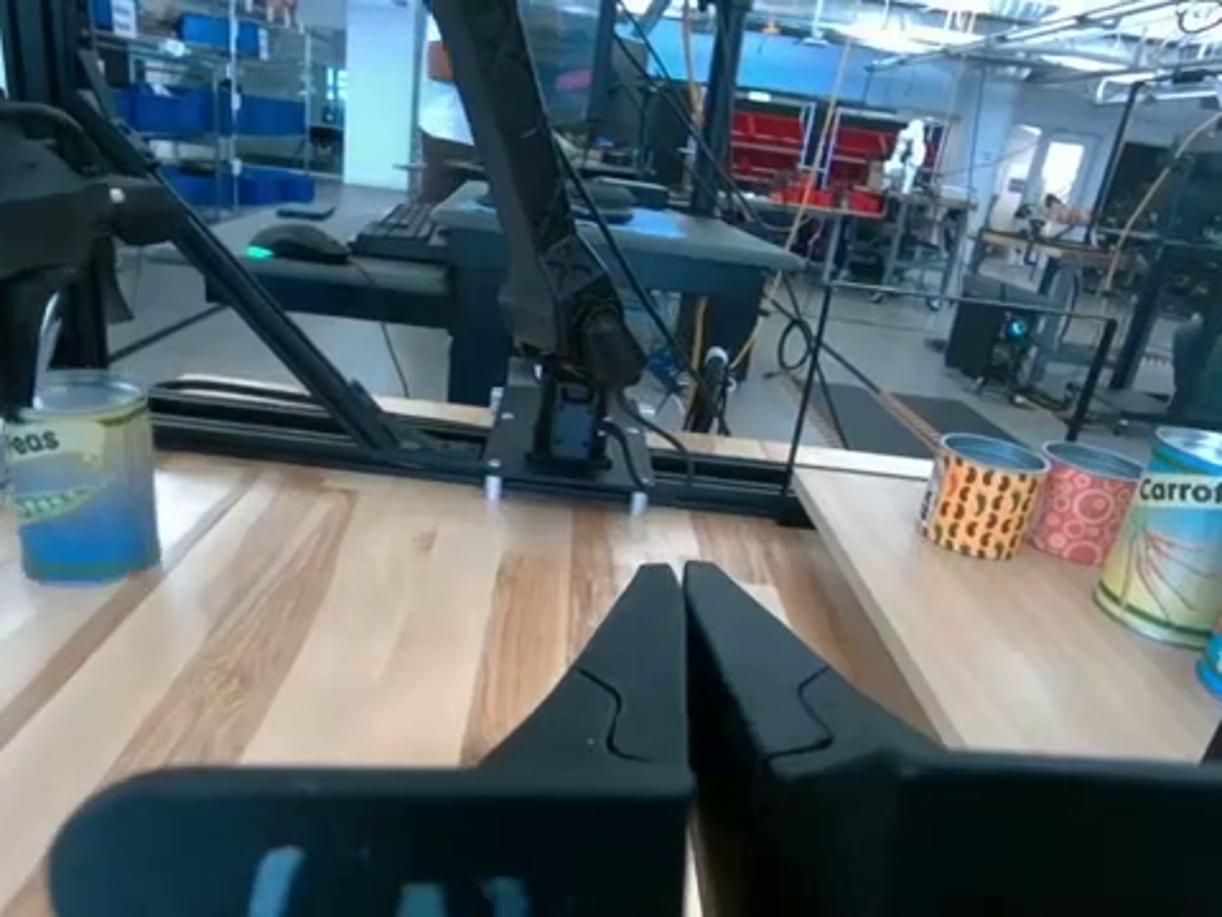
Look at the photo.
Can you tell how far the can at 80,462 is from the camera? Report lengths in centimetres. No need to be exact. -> 41 centimetres or so.
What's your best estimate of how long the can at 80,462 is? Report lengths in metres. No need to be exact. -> It's 0.11 metres long.
